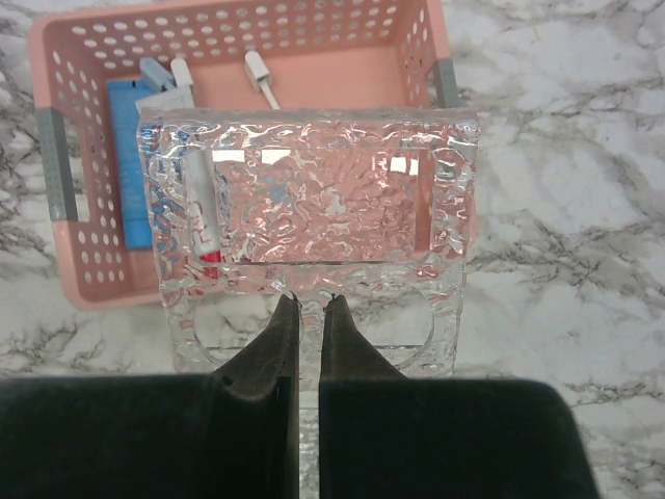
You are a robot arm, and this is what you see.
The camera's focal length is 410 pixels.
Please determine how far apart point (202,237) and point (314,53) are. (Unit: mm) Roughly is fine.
303
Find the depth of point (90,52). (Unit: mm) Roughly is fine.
316
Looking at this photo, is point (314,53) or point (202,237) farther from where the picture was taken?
point (314,53)
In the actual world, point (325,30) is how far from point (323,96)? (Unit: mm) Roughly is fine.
54
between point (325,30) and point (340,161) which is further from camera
point (325,30)
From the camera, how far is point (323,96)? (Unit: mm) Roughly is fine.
373
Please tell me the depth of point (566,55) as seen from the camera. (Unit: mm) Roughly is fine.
400
